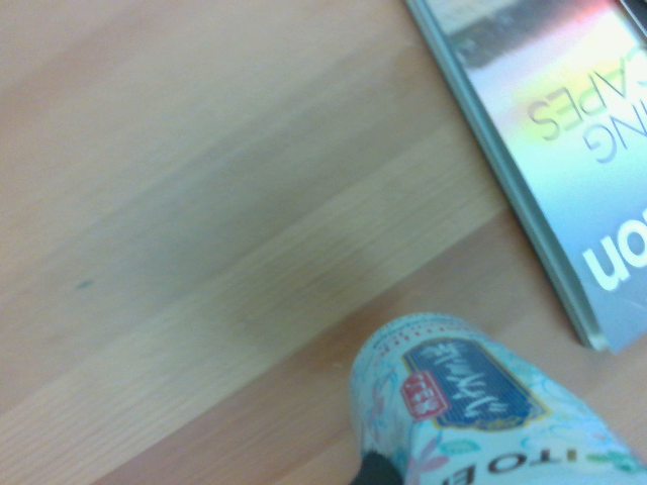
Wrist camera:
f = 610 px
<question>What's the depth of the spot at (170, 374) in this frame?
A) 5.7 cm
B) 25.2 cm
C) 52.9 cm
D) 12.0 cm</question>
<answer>B) 25.2 cm</answer>
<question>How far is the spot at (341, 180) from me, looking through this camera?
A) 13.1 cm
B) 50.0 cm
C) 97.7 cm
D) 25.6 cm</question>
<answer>D) 25.6 cm</answer>
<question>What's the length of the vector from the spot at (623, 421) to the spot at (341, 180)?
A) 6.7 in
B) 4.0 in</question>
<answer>A) 6.7 in</answer>
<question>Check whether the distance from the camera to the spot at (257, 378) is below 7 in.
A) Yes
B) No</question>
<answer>B) No</answer>
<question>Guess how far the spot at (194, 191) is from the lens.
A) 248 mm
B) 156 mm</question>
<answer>A) 248 mm</answer>
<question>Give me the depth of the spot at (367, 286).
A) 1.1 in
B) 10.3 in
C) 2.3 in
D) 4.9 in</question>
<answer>B) 10.3 in</answer>
